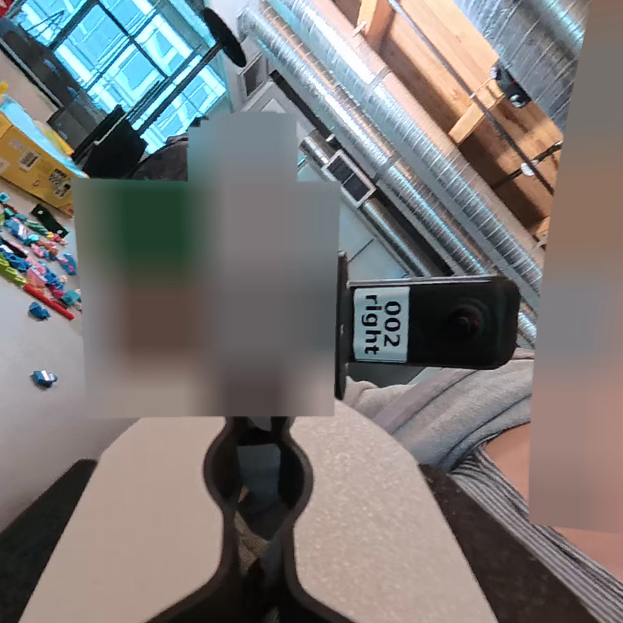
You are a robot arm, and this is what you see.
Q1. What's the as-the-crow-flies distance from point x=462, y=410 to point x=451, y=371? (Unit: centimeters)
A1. 4.5 centimeters

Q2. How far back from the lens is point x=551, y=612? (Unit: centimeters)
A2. 6.5 centimeters

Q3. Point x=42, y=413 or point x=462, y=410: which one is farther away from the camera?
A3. point x=462, y=410

